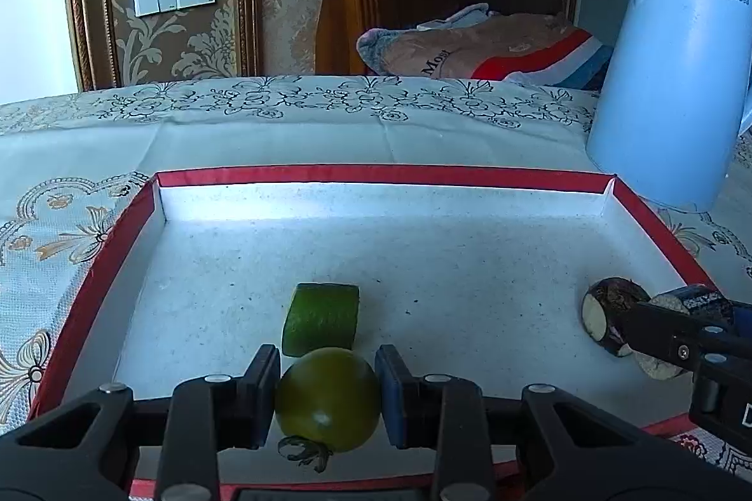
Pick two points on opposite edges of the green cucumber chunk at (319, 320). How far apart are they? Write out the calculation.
True size: about 2.9 cm
Endpoints: (285, 318), (357, 323)
Size in pixels = sqrt((357 - 285)^2 + (323 - 318)^2) = 72 px
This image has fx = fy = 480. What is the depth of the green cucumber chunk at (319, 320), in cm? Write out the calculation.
Distance from the camera = focal length * true size / size in pixels = 480 * 2.9 / 72 = 19.3 cm
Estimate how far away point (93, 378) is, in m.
0.183
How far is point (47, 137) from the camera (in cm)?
41.4
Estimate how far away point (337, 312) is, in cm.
19.5
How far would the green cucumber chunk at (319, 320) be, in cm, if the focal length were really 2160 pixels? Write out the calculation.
Distance from the camera = focal length * true size / size in pixels = 2160 * 2.9 / 72 = 87.0 cm
